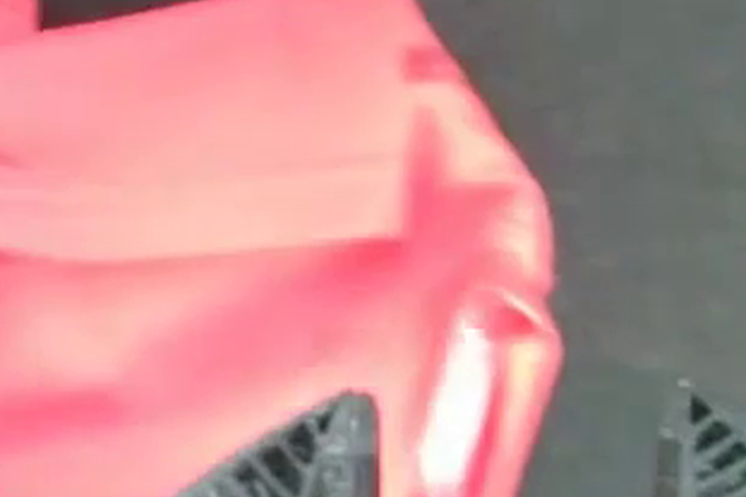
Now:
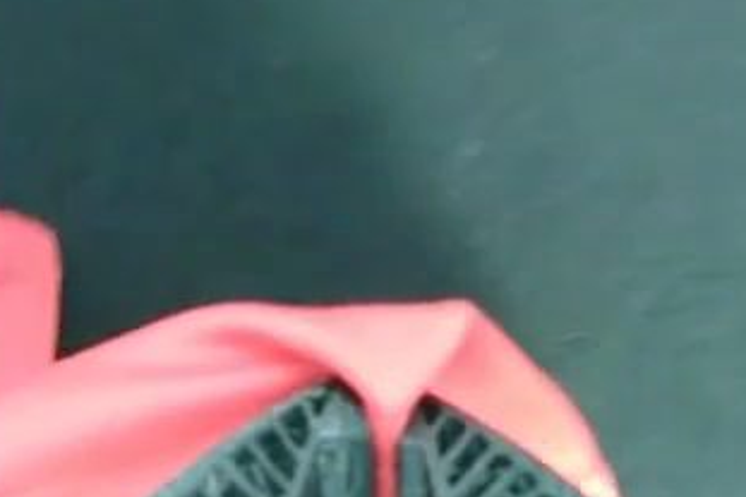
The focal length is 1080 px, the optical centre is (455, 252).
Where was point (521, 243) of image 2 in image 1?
out of view
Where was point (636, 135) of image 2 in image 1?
out of view
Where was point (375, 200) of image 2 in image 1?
out of view
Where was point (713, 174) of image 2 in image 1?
out of view
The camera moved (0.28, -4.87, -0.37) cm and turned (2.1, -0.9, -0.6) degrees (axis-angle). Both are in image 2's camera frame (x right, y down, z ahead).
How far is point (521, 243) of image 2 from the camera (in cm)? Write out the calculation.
In image 1: out of view, so can't triangulate
Depth by eye ≈ 24.6 cm
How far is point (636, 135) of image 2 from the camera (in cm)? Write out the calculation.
In image 1: out of view, so can't triangulate
Depth by eye ≈ 24.4 cm
